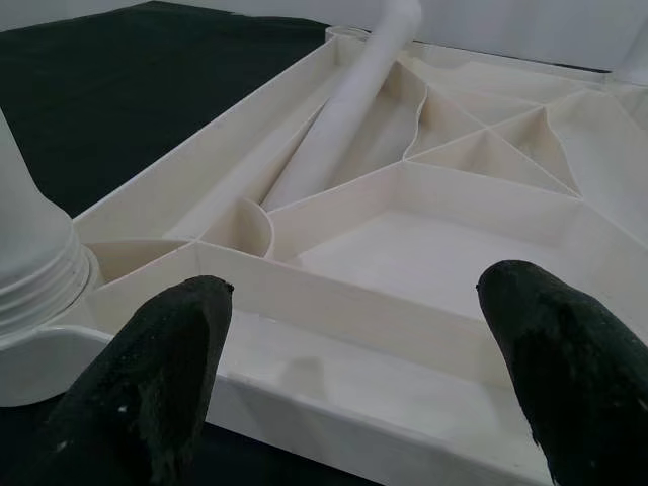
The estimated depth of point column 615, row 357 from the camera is 2.4 inches.
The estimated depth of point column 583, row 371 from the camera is 2.5 inches.
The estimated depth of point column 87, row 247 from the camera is 6.2 inches.
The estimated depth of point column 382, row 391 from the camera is 6.2 inches.
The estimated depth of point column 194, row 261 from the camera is 6.6 inches.
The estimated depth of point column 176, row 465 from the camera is 2.7 inches.
